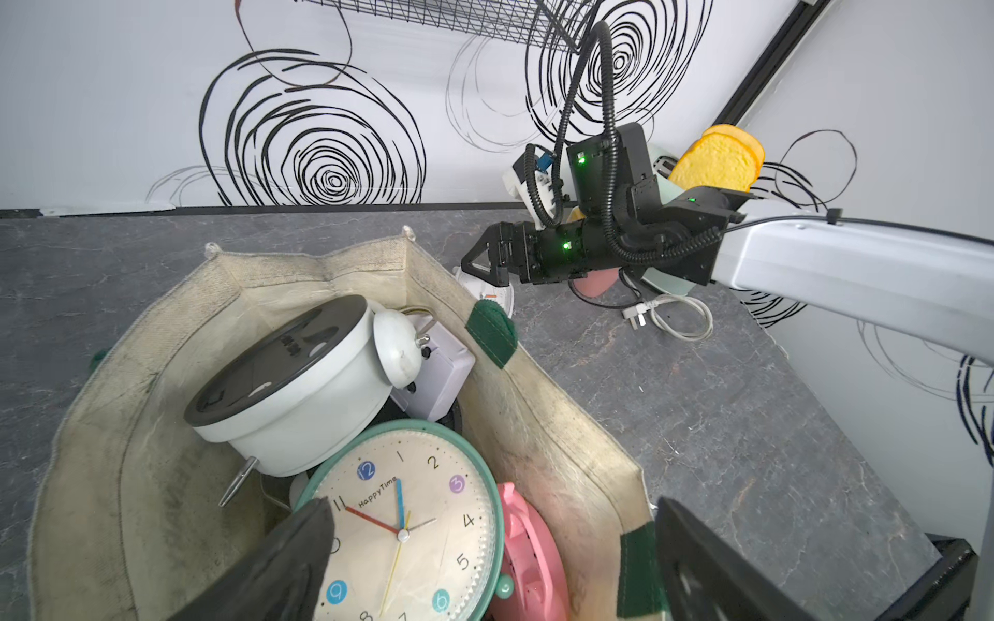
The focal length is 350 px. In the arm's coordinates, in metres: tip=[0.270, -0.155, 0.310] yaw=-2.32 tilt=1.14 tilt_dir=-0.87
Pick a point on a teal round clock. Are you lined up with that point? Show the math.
Teal round clock: at (408, 526)
Spot straight below the gripper: (432, 557)
Offset right in the picture ~ -0.016 m
Offset up in the picture ~ 0.015 m
Picture right, in the arm's axes = (cos(yaw), sin(yaw)) = (cos(-2.32), sin(-2.32)) = (-0.681, -0.732)
Picture up, in the arm's axes = (-sin(yaw), cos(yaw)) = (0.732, -0.681)
Move = offset right * picture right + offset up * picture up = -0.016 * (-0.681, -0.732) + 0.015 * (0.732, -0.681) = (0.022, 0.001) m
New position = tip + move = (0.270, -0.155) + (0.022, 0.001) = (0.292, -0.154) m
Distance to move = sqrt(0.022**2 + 0.001**2) = 0.022 m
Lined up (within 0.02 m)? 0.022 >= 0.02, so no
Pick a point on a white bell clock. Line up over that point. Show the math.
White bell clock: at (396, 343)
Spot straight below the gripper: (432, 557)
Offset right in the picture ~ -0.039 m
Offset up in the picture ~ 0.098 m
Picture right, in the arm's axes = (cos(yaw), sin(yaw)) = (cos(-2.32), sin(-2.32)) = (-0.681, -0.732)
Picture up, in the arm's axes = (-sin(yaw), cos(yaw)) = (0.732, -0.681)
Move = offset right * picture right + offset up * picture up = -0.039 * (-0.681, -0.732) + 0.098 * (0.732, -0.681) = (0.098, -0.038) m
New position = tip + move = (0.270, -0.155) + (0.098, -0.038) = (0.368, -0.193) m
Distance to move = sqrt(0.098**2 + (-0.038)**2) = 0.105 m
Lined up before the move (within 0.02 m)? 0.105 >= 0.02, so no
